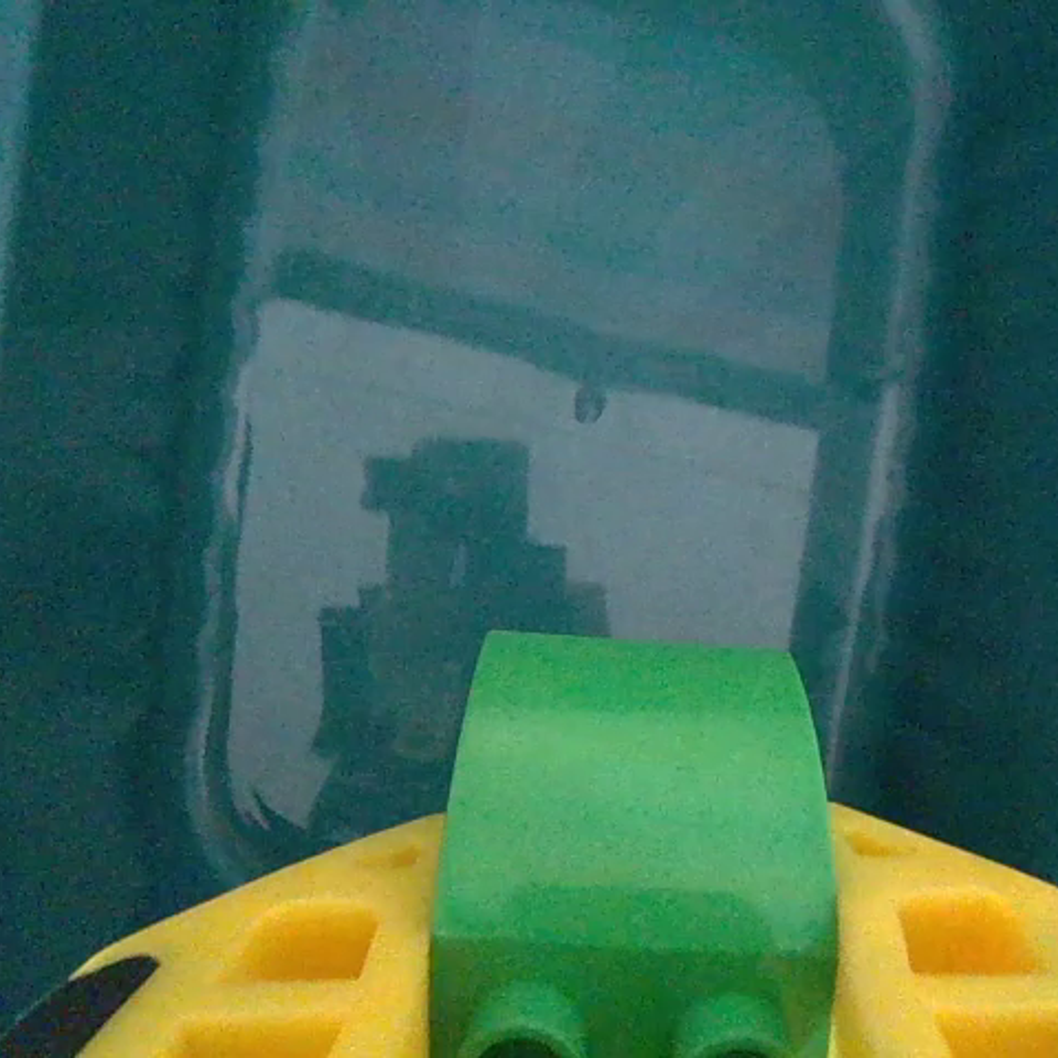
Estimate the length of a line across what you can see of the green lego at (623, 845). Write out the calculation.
Real size: about 3.1 cm
Edges: (441, 845), (832, 845)
Apparent size = 832 - 441 = 391 px
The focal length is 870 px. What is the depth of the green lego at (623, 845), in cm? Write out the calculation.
Distance = focal length * real size / apparent size = 870 * 3.1 / 391 = 6.9 cm
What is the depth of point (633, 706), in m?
0.080
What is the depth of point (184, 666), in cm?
15.7
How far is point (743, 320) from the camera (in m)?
0.183
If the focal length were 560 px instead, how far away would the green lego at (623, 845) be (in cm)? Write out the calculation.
Distance = focal length * real size / apparent size = 560 * 3.1 / 391 = 4.4 cm
